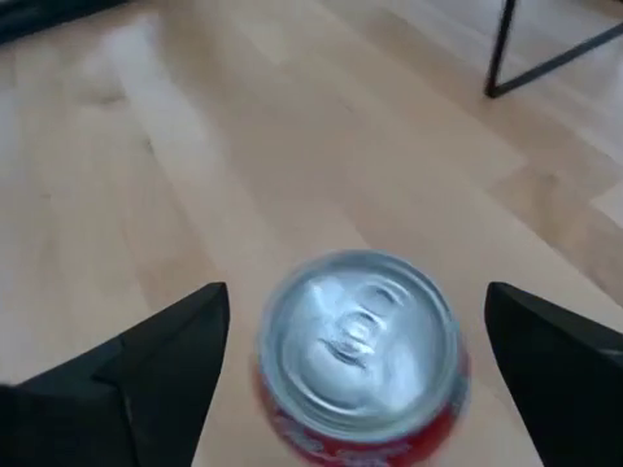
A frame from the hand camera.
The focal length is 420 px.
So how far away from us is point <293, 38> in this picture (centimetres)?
about 44.8 centimetres

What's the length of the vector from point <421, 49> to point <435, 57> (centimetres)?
about 1.9 centimetres

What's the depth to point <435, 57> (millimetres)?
about 397 millimetres

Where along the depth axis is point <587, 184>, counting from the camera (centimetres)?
about 28.7 centimetres

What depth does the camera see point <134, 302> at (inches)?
about 10.8 inches

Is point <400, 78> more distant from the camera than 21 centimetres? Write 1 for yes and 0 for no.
1

